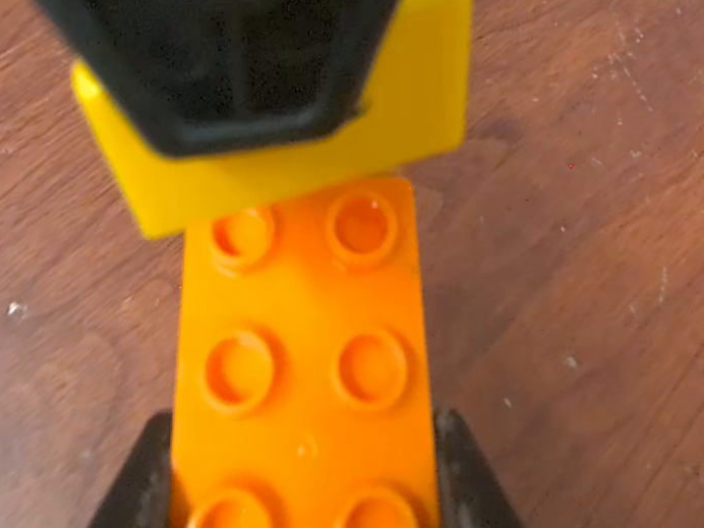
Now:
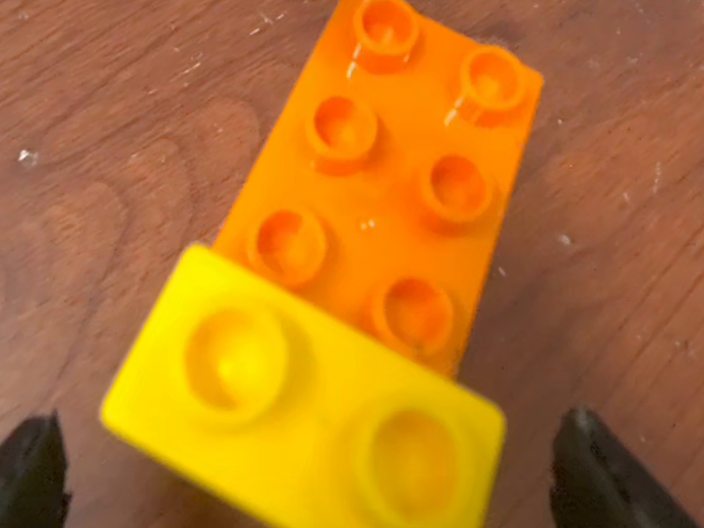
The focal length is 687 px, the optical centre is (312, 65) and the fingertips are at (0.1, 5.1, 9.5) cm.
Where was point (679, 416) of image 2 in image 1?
out of view
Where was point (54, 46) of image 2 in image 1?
[40, 181]
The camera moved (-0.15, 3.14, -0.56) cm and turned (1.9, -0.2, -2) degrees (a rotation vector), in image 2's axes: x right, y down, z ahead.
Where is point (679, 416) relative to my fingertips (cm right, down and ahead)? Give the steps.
Match in image 1: out of view, so can't triangulate
Depth by eye ≈ 14.1 cm
Right of the camera ≈ 7.6 cm
Down from the camera ≈ 6.7 cm
Offset = (right, down, depth) - fingertips = (7.6, 6.7, 14.1) - (0.1, 5.1, 9.5) = (7.5, 1.6, 4.6) cm
Would the fingertips close on that exact spot? no
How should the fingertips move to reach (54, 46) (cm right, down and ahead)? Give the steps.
Match in image 1: (40, 181)
Lens distortion: small
Without the rotation = (40, 181) rotated by (-1.9, 0.2, 2) degrees = (37, 195)
Shift in y = 195 - 46 = 149 px
Pixels from centre = 195 - 65 = 130 px
Depth = (focal length * move down - pixels from centre * move ahead) / shift = (687 * 3.14 - 130 * (-0.56)) / 149 = (2157.18 - (-72.8)) / 149 = 2229.98 / 149 = 15.0 cm
Right of the camera = (x - centre x) * depth / focal length = (54 - 312) * 15.0 / 687 = -5.6 cm
Down from the camera = (y - centre y) * depth / focal length = (46 - 65) * 15.0 / 687 = -0.4 cm
Offset = (right, down, depth) - fingertips = (-5.6, -0.4, 15.0) - (0.1, 5.1, 9.5) = (-5.7, -5.5, 5.5) cm
Would the fingertips close on that exact spot? no
